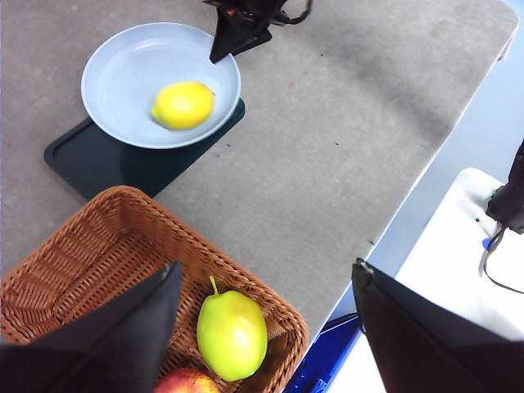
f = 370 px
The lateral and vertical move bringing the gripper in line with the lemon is 119 millimetres left and 11 millimetres up.
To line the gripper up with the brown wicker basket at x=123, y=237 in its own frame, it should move 184 millimetres left and 141 millimetres down.
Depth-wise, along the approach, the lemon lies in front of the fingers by 416 millimetres.
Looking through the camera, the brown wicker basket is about 472 millimetres away.
